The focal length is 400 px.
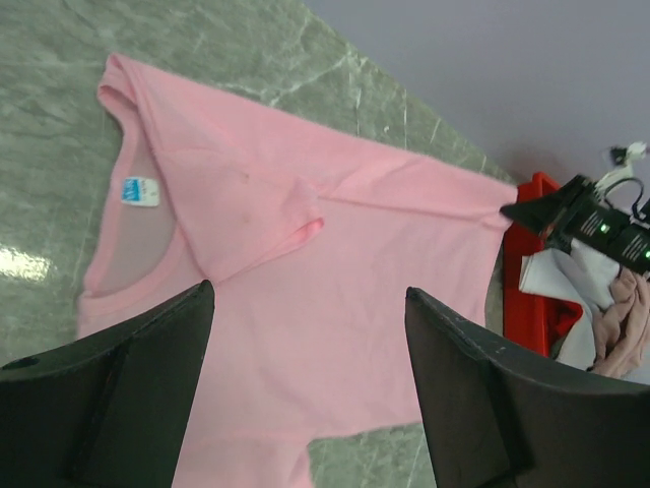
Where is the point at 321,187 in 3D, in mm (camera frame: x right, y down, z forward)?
(-3, -70, 474)

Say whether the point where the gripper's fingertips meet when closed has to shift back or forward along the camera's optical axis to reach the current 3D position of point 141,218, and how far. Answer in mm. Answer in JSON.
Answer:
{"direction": "forward", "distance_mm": 188}

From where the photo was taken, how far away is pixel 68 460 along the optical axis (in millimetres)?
70

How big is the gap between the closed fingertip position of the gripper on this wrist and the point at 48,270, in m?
0.24

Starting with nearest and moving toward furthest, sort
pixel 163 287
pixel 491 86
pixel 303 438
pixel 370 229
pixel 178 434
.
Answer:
pixel 178 434 → pixel 163 287 → pixel 303 438 → pixel 370 229 → pixel 491 86

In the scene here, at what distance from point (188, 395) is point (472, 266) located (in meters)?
0.62

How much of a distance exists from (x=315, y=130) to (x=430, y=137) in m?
0.24

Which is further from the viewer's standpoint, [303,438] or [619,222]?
[619,222]

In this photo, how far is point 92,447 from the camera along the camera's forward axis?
74 mm

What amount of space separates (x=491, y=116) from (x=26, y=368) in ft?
2.34

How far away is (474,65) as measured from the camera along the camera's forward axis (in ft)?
1.84

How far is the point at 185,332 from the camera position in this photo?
0.395 feet

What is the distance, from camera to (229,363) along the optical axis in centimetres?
37.2

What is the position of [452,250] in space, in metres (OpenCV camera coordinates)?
(0.207, 0.006, 0.639)

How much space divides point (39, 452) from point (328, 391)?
0.41 metres

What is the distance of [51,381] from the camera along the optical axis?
0.06m

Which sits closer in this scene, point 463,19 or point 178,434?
point 178,434

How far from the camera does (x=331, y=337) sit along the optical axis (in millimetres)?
455

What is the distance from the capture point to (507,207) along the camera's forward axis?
24.57 inches

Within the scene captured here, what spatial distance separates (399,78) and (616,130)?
37.5cm

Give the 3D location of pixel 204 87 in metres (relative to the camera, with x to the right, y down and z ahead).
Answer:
(-0.118, -0.157, 0.391)

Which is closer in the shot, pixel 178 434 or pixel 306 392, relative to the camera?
pixel 178 434

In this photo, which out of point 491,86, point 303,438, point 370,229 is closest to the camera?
point 303,438

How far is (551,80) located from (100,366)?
26.28 inches

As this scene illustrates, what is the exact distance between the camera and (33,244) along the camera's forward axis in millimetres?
287

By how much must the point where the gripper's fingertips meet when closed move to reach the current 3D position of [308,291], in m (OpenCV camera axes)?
(-0.011, 0.032, 0.293)

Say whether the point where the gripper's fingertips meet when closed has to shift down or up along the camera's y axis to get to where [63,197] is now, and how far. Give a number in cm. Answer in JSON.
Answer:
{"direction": "up", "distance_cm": 5.5}
